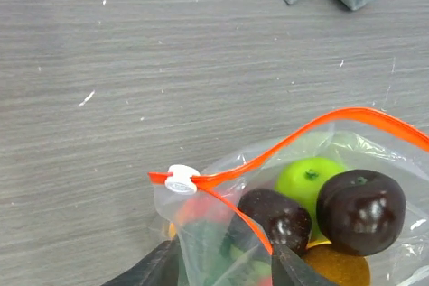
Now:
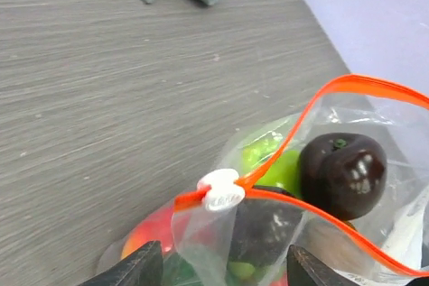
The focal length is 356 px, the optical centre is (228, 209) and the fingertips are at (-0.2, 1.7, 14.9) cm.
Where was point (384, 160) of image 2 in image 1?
[400, 208]
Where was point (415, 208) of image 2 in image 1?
out of view
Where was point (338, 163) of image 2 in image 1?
[349, 197]
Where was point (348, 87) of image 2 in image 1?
[362, 117]
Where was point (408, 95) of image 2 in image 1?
out of view
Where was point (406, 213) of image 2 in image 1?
[423, 271]
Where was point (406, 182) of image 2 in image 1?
out of view
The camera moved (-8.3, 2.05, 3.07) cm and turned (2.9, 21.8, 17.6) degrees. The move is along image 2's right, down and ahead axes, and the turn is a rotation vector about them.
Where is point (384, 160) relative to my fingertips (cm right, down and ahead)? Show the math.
Same point in image 1: (400, 208)
Lens distortion: small
With the camera's turn undone = (400, 208) rotated by (-2.9, -21.8, -17.6) degrees = (250, 198)
Disparity in x = 250 − 384 = -134 px
Pixels from centre = 250 − 228 = 22 px
Depth = (focal length × move right − pixels from centre × move ahead) / disparity = (356 × (-8.3) − 22 × 3.07) / (-134) = (-2954.8 − 67.54) / (-134) = -3022.34 / (-134) = 22.6 cm
Right of the camera = (x − centre x) × depth / focal length = (384 − 228) × 22.6 / 356 = 9.9 cm
Down from the camera = (y − centre y) × depth / focal length = (160 − 209) × 22.6 / 356 = -3.1 cm
From the fingertips = (right, down, depth) − fingertips = (9.9, -3.1, 22.6) − (-0.2, 1.7, 14.9) = (10.1, -4.8, 7.7) cm
Between the fingers? no
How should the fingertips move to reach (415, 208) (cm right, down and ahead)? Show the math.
Same point in image 1: out of view, so can't triangulate
Depth by eye ≈ 24.3 cm
Right of the camera = (x − centre x) × depth / focal length = (415 − 228) × 24.3 / 356 = 12.8 cm
Down from the camera = (y − centre y) × depth / focal length = (208 − 209) × 24.3 / 356 = -0.1 cm
From the fingertips = (right, down, depth) − fingertips = (12.8, -0.1, 24.3) − (-0.2, 1.7, 14.9) = (13.0, -1.8, 9.4) cm
Between the fingers? no
